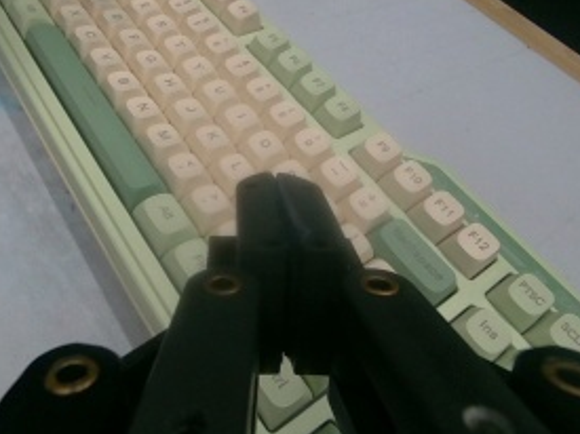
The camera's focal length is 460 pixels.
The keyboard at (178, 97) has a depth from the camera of 0.22 m.
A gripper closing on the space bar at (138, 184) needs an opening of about 0.02 m.
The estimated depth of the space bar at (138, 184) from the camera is 0.18 m.
